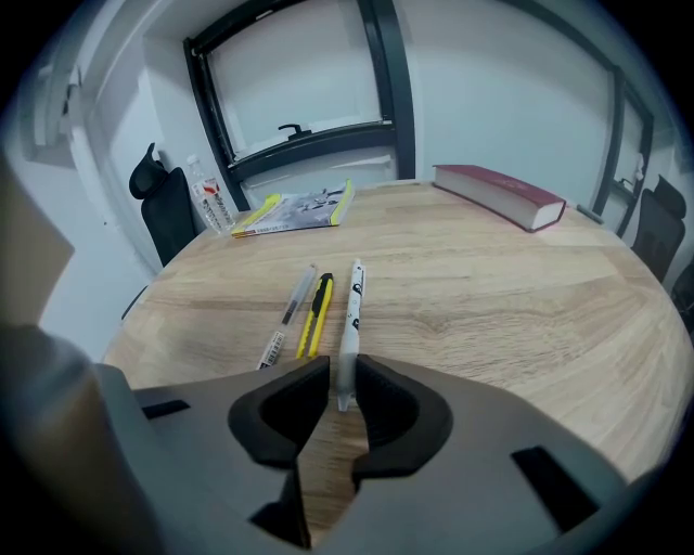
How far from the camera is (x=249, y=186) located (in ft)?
2.745

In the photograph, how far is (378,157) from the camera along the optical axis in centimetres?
67.7

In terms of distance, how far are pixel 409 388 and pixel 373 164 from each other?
34.57 inches

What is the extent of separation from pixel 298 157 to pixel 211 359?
0.865 m

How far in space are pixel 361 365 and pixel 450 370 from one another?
63 millimetres

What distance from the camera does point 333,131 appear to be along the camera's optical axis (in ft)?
1.946

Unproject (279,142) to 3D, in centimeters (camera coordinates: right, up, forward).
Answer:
(-33.6, 67.6, 67.4)

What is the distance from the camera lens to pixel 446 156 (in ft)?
2.062

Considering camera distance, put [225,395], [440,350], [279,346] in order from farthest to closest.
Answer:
[279,346]
[440,350]
[225,395]

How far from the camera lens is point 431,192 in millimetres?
338

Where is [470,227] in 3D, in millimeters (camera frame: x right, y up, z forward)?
(191, 71, 209)

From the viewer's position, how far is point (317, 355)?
0.392ft

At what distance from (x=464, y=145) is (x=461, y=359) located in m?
0.976

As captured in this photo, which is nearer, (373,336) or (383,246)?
(373,336)

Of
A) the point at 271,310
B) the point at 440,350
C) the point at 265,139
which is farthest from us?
the point at 265,139

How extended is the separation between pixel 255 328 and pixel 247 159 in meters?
0.953

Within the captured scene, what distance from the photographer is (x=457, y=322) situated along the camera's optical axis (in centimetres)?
11.5

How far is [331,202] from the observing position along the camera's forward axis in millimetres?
330

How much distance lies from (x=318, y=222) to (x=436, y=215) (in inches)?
8.06

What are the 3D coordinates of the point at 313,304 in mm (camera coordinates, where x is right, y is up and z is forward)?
(-28, -27, 145)

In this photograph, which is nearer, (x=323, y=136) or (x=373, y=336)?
(x=373, y=336)

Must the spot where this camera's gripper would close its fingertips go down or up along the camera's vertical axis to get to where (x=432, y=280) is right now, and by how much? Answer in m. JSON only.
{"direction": "up", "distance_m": 0.047}

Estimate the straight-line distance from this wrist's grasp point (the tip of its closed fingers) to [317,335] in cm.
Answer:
2.6

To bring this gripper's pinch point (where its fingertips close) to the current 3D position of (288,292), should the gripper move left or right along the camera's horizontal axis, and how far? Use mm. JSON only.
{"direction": "left", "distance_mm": 55}

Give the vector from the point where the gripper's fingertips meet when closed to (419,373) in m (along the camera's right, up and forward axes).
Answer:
(0.047, 0.000, -0.032)

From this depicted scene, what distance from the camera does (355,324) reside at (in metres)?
0.124

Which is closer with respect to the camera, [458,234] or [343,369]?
[343,369]
